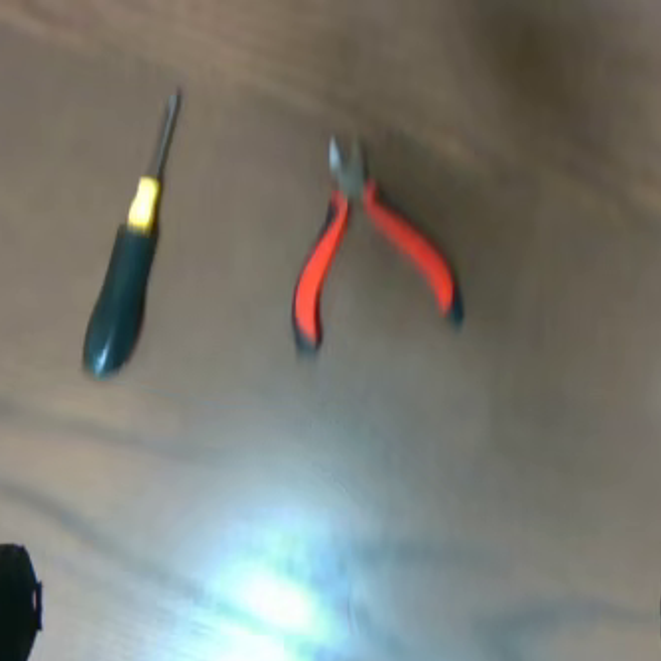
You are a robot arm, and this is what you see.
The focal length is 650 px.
State the distance between the gripper fingertips and the screwdriver seen at 116,320.
25.6 cm

